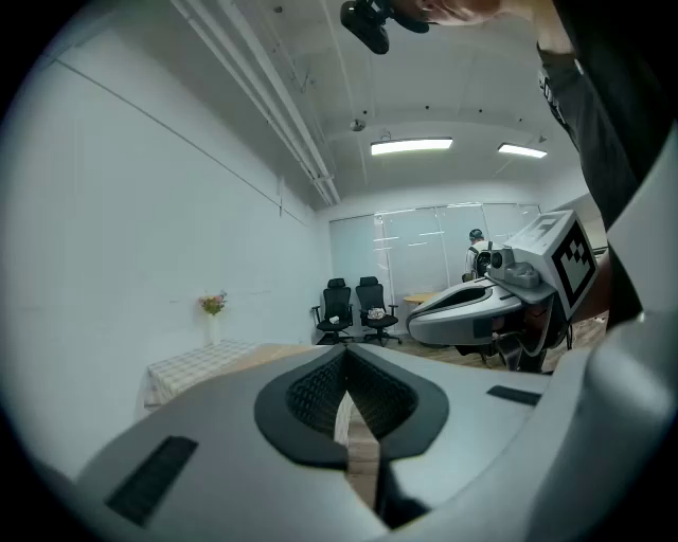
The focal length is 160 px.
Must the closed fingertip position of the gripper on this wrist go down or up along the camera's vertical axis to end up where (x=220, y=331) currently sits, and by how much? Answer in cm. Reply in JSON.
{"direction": "down", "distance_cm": 38.4}

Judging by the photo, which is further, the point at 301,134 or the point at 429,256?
the point at 429,256

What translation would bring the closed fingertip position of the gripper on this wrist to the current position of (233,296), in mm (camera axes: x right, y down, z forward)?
(-825, 160, 975)

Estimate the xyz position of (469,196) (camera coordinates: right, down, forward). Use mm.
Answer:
(2552, -1441, 2502)

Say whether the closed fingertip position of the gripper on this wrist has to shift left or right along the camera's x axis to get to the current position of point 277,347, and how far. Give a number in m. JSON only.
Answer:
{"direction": "left", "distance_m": 0.375}

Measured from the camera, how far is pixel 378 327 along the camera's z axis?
2178 mm

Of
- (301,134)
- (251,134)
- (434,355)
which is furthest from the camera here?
(434,355)

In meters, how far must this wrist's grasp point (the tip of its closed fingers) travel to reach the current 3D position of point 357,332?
2.905

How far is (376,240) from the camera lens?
9.298 feet

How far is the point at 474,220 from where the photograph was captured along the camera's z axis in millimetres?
2472

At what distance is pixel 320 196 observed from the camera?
120.72 inches

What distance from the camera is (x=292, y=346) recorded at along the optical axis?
0.848 m

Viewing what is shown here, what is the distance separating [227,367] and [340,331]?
241.1 cm

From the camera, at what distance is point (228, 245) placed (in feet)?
3.514

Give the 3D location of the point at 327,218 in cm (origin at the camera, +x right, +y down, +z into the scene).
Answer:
(-24.5, -97.7, 300.5)

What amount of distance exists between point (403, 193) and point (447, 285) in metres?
1.888

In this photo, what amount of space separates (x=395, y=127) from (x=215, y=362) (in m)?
3.350

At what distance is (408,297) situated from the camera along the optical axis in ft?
7.734

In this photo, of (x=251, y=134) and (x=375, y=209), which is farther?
(x=375, y=209)

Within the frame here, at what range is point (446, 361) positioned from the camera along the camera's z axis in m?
1.528

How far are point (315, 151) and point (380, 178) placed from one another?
169.3 cm

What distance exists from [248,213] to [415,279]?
2651mm

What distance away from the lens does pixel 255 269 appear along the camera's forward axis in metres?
1.361

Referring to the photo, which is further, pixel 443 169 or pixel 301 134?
pixel 443 169

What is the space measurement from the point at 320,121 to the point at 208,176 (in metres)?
2.066

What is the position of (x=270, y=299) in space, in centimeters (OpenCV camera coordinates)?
(-70.5, 30.3, 152.7)

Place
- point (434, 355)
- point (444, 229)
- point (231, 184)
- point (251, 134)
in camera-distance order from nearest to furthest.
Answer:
point (231, 184)
point (251, 134)
point (434, 355)
point (444, 229)
